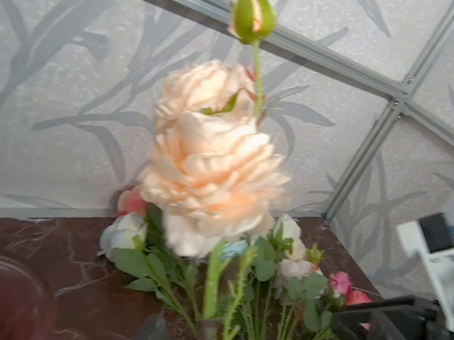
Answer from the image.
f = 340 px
If this image were shown on a transparent display and viewed from its front, is the pink rose at pixel (342, 287) to the left or right of the cream-peach rose at pixel (212, 177)?

right

Would the cream-peach rose at pixel (212, 177) need a longer hook than the pink rose at pixel (342, 287) to pull it in to the camera?

no

Which has less clearance from the photo's bottom edge, the pink rose at pixel (342, 287) or the peach rose at pixel (199, 88)?

the pink rose

To keep a tool well away from the pink rose at pixel (342, 287), on which side of the peach rose at pixel (199, 88) should it wait, right or left in the image?

left

Reading the image from its top edge downward, does the pink rose at pixel (342, 287) come after the peach rose at pixel (199, 88)?

yes

